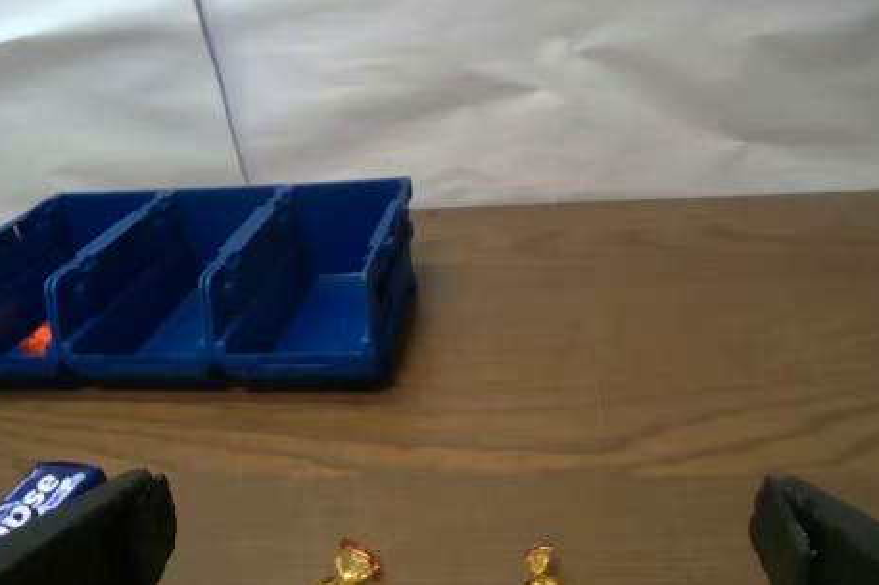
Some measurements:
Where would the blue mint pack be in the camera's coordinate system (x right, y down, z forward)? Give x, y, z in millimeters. -203, 97, 308
